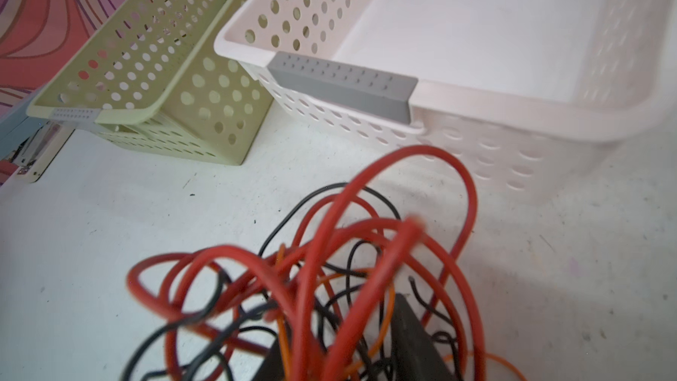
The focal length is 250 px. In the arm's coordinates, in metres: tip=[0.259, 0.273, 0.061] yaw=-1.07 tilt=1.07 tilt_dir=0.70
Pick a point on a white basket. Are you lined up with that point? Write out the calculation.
White basket: at (551, 27)
Spot straight below the gripper: (376, 316)
Gap right in the picture ≈ 0.140 m
Gap up in the picture ≈ 0.162 m
Picture right, in the arm's axes = (cos(yaw), sin(yaw)) = (cos(-1.07), sin(-1.07)) = (0.480, -0.877)
Picture up, in the arm's axes = (-sin(yaw), cos(yaw)) = (0.877, 0.480)
Move = gap right × picture right + gap up × picture up = 0.140 × (0.480, -0.877) + 0.162 × (0.877, 0.480) = (0.209, -0.045) m
New position = tip + move = (0.259, 0.273) + (0.209, -0.045) = (0.468, 0.228) m
Length of the move = √(0.209² + (-0.045)²) = 0.214 m
Lined up (within 0.02 m)? 0.214 ≥ 0.02, so no
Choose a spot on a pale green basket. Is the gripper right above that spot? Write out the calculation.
Pale green basket: at (147, 87)
Spot straight below the gripper: (376, 316)
Gap right in the picture ≈ -0.271 m
Gap up in the picture ≈ 0.241 m
Picture right, in the arm's axes = (cos(yaw), sin(yaw)) = (cos(-1.07), sin(-1.07)) = (0.480, -0.877)
Picture up, in the arm's axes = (-sin(yaw), cos(yaw)) = (0.877, 0.480)
Move = gap right × picture right + gap up × picture up = -0.271 × (0.480, -0.877) + 0.241 × (0.877, 0.480) = (0.081, 0.353) m
New position = tip + move = (0.259, 0.273) + (0.081, 0.353) = (0.340, 0.626) m
Length of the move = √(0.081² + 0.353²) = 0.362 m
Lined up (within 0.02 m)? 0.362 ≥ 0.02, so no
